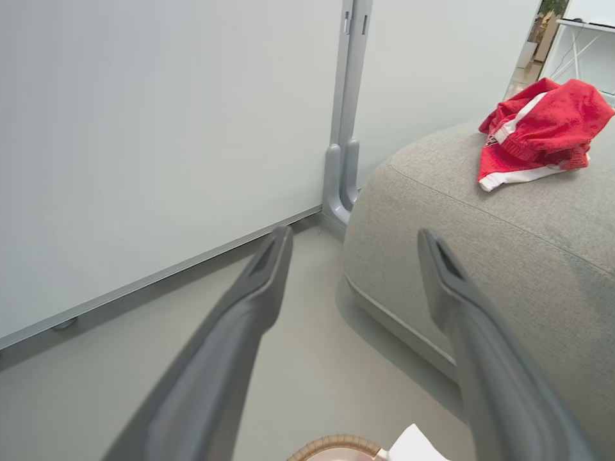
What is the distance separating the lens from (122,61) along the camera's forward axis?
1.292 ft

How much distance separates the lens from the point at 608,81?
8.731 feet

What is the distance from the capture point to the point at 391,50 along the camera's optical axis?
0.684 meters

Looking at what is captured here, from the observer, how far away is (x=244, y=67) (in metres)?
0.494

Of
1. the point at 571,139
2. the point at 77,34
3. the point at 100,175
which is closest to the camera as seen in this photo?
the point at 571,139

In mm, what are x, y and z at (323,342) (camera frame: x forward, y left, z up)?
(573, -32, -202)

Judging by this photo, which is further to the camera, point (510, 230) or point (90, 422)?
point (90, 422)

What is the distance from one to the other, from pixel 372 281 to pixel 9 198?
48.0 centimetres

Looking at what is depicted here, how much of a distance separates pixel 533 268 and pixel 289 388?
39.3 centimetres

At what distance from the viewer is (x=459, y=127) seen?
0.552 m

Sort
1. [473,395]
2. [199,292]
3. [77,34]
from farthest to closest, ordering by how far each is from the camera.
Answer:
[199,292] > [77,34] > [473,395]

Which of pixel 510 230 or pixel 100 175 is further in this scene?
pixel 100 175

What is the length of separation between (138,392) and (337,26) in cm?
69.9

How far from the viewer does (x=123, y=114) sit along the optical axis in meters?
0.426

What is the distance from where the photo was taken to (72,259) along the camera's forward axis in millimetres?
480

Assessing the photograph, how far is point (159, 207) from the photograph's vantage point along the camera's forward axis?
1.728ft

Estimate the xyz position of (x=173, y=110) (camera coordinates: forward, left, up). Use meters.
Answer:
(0.463, 0.190, 0.173)

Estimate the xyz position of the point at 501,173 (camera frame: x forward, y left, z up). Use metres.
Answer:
(0.356, -0.239, 0.070)

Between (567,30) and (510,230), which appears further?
(567,30)

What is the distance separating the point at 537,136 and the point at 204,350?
0.420 metres

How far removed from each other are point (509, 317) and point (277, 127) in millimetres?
487

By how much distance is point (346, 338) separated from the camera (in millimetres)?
578

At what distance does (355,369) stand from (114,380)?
0.375 metres
